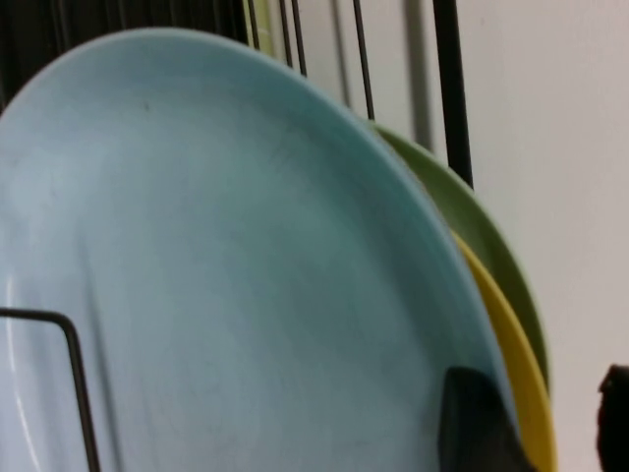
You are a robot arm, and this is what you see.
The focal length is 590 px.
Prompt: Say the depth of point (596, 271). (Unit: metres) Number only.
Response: 0.254

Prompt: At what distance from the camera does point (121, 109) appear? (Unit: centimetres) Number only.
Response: 16.1

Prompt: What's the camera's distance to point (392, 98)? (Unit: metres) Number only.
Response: 0.299

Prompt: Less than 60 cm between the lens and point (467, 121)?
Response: Yes.

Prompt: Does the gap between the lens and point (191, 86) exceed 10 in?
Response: No.

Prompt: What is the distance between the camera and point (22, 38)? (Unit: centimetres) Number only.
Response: 23.0

